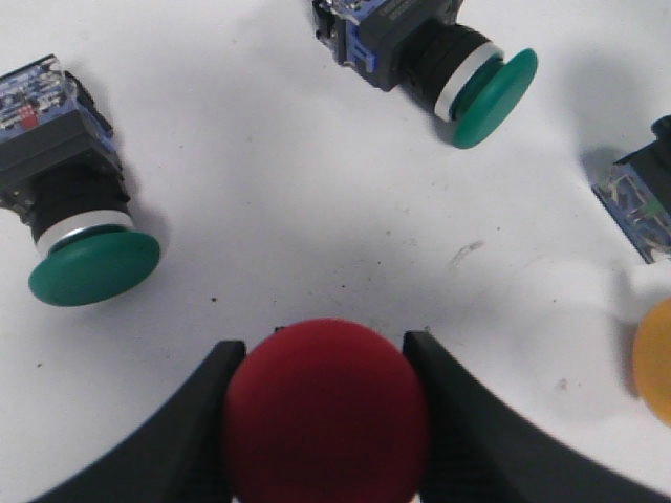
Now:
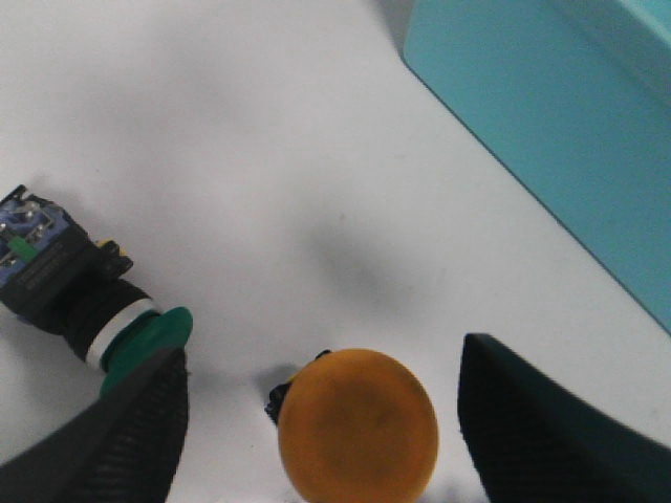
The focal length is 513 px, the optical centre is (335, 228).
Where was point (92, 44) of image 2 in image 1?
out of view
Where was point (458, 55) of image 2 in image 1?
out of view
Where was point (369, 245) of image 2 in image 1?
out of view
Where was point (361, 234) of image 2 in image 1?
out of view
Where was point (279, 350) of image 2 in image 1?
[598, 131]
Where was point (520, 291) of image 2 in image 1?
out of view
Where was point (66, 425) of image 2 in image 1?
on the gripper
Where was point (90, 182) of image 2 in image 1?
out of view
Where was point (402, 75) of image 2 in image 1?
out of view
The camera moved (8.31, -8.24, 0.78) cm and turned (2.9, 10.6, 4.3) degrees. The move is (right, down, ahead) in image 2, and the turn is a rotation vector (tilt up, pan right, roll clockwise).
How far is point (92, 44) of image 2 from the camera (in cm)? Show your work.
In image 1: out of view, so can't triangulate
Depth ≈ 24.3 cm
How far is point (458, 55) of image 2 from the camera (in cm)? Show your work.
In image 1: out of view, so can't triangulate
Depth ≈ 22.0 cm
